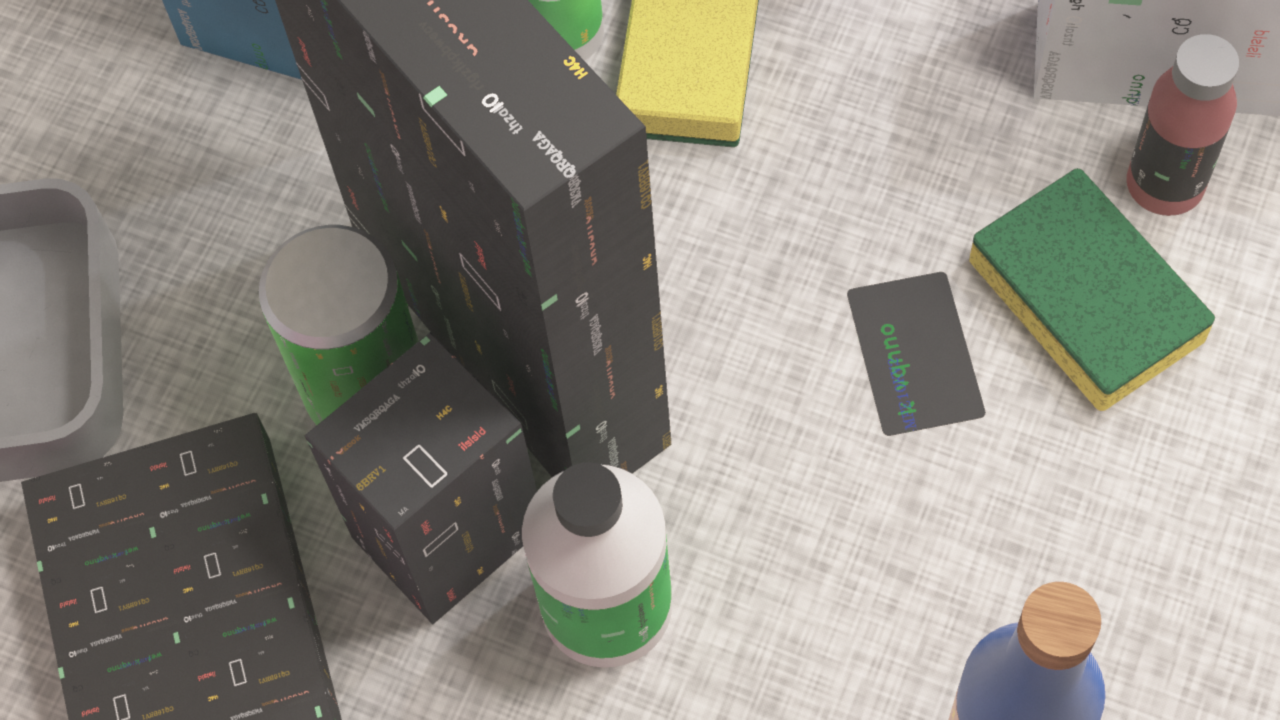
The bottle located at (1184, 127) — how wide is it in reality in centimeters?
4.1 centimetres
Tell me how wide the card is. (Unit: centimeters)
5.3 centimetres
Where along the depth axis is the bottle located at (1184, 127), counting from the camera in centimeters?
109.2 centimetres
